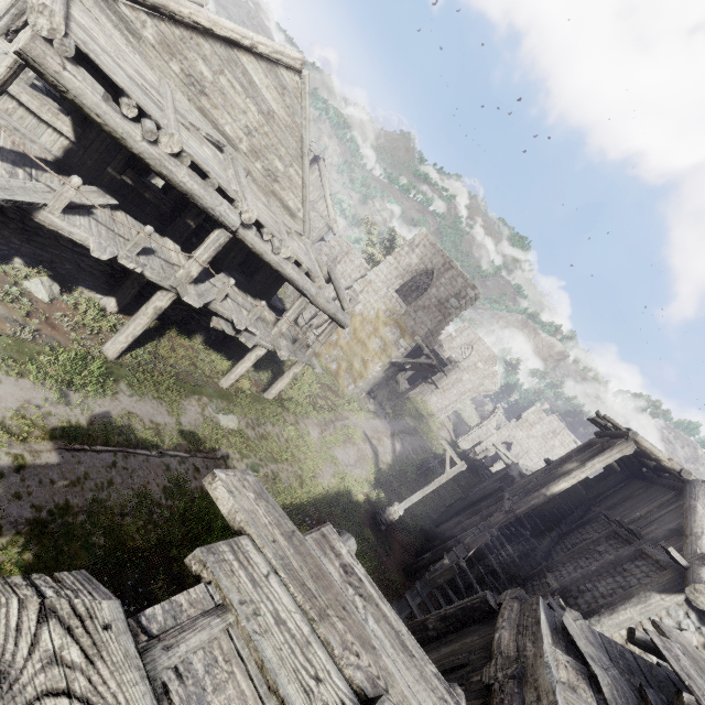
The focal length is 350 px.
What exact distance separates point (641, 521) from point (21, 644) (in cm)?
1632

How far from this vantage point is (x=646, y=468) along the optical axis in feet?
50.3

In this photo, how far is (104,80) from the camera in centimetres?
759

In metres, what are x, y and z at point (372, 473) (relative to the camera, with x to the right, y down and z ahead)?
(1.11, 6.56, 19.16)

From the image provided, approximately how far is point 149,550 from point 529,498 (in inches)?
514

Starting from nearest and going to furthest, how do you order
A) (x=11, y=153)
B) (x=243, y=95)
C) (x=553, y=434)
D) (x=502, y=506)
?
(x=11, y=153) → (x=243, y=95) → (x=502, y=506) → (x=553, y=434)

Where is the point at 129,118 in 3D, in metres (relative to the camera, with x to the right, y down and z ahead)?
(-4.28, -4.49, 6.77)

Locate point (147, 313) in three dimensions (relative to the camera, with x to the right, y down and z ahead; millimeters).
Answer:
(-5418, -1031, 9297)

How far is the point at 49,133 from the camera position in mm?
7652

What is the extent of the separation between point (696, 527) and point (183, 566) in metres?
13.1

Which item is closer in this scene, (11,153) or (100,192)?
(11,153)

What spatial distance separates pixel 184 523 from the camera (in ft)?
25.7

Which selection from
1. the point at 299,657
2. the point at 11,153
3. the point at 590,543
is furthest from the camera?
the point at 590,543

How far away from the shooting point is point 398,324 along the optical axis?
23969mm

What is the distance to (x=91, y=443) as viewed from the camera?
24.0 feet

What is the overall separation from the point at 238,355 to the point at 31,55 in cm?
1182

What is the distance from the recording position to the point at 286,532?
8.95 ft

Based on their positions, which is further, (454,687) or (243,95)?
(243,95)

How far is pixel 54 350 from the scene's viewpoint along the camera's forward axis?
8.29 metres

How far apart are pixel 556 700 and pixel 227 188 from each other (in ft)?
34.0

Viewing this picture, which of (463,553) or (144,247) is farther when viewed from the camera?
(463,553)

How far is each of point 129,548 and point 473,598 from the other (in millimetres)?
6662

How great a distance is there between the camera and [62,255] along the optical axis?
30.4ft
